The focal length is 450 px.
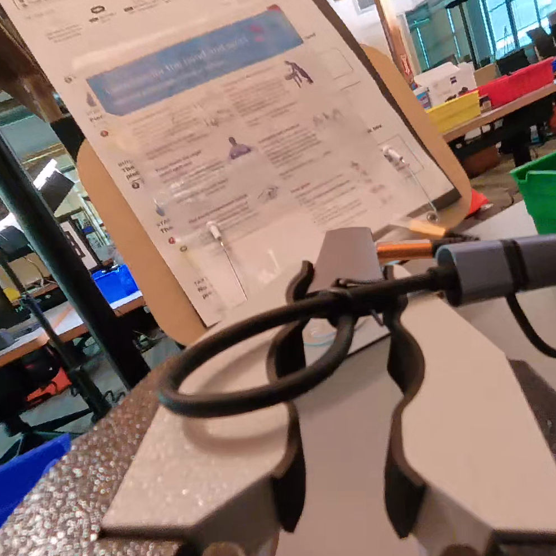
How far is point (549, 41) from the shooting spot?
184.82 inches

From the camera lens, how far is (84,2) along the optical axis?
0.514m

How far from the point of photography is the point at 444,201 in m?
0.443

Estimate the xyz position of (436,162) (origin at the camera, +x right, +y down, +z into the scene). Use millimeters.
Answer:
(170, -118, 462)

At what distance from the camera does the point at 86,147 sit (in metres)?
0.449

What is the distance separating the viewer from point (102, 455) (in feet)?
0.252

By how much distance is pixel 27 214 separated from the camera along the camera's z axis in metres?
0.769

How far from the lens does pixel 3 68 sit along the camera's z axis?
5501mm

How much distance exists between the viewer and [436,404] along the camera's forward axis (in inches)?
3.10

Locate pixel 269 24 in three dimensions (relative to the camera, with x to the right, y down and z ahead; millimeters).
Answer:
(-2, -262, 505)

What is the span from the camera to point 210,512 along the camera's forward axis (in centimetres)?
6.5
